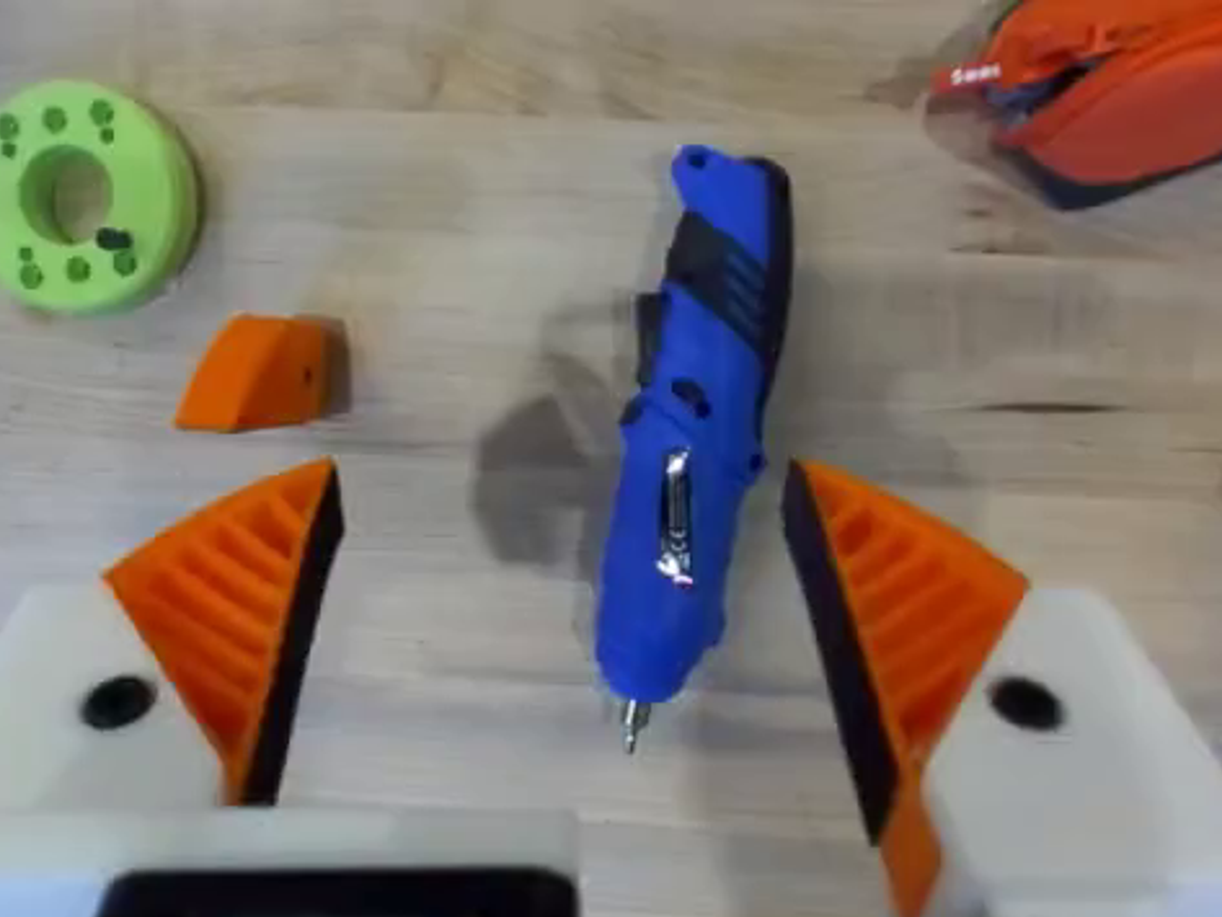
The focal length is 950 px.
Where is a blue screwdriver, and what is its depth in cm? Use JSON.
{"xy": [711, 321], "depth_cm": 33.6}
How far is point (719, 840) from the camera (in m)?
0.390
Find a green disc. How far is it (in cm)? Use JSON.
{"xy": [68, 125], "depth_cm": 36.1}
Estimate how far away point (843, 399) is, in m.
0.373
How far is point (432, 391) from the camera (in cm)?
38.2
